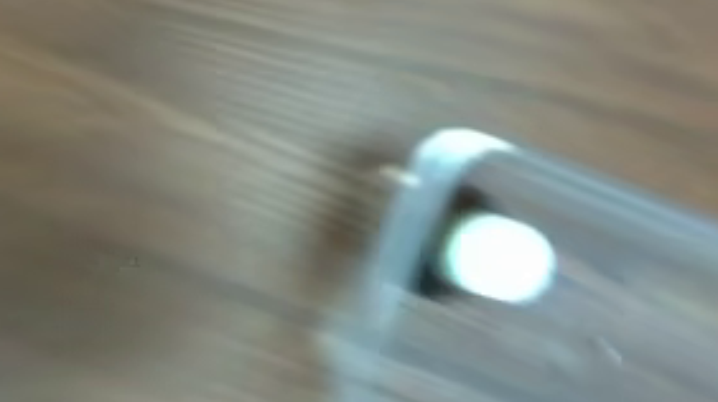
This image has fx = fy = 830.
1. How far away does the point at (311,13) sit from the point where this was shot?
roughly 401 mm
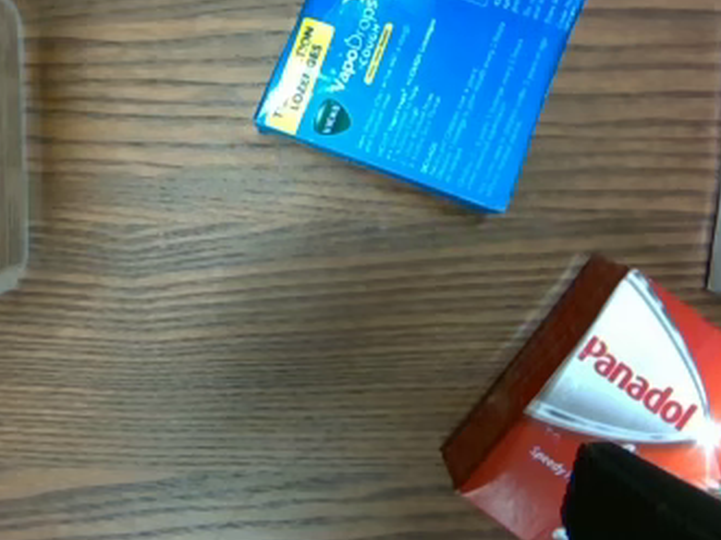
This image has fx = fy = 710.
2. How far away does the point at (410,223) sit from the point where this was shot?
roughly 253 mm
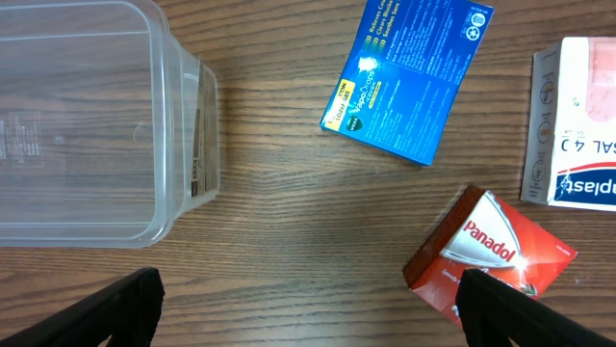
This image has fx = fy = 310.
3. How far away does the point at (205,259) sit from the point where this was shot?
roughly 268 mm
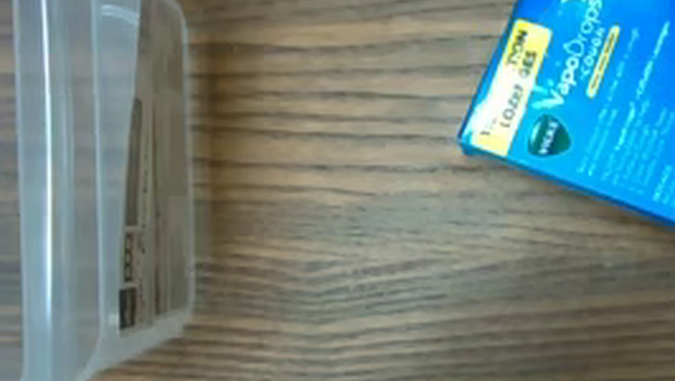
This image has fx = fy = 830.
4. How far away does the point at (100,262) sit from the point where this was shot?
roughly 193 mm
